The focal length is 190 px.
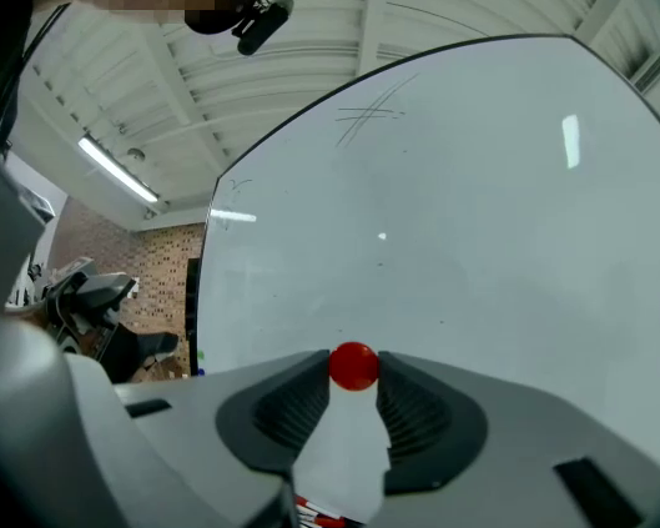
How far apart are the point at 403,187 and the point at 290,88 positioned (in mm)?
1738

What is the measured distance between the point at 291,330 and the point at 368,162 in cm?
29.5

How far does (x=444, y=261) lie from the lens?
0.188m

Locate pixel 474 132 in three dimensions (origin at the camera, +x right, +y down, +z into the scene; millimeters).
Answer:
(197, -184, 180)

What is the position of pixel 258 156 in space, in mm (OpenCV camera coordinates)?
(-213, -306, 488)

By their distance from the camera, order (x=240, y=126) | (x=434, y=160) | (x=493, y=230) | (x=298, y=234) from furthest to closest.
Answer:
(x=240, y=126)
(x=298, y=234)
(x=434, y=160)
(x=493, y=230)

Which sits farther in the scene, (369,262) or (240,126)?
(240,126)

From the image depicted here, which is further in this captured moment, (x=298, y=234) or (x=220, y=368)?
(x=220, y=368)

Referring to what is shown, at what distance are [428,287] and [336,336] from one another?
0.451 ft

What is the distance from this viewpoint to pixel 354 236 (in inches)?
10.27

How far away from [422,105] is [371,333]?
36.9 centimetres

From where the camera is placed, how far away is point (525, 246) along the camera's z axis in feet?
0.450

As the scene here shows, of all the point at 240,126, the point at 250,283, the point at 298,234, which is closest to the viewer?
the point at 298,234

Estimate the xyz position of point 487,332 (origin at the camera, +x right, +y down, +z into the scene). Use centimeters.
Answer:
(16.0, 7.5, 15.0)

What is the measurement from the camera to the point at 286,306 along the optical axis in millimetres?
311

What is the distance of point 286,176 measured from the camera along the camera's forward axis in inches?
15.11

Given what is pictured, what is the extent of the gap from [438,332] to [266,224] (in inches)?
14.39

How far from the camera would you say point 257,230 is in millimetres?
403

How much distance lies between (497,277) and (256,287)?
1.273ft

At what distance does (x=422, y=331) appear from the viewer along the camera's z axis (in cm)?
19.0

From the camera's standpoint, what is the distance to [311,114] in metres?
0.394

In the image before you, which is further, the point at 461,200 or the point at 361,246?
the point at 361,246

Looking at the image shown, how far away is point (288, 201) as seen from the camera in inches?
14.18
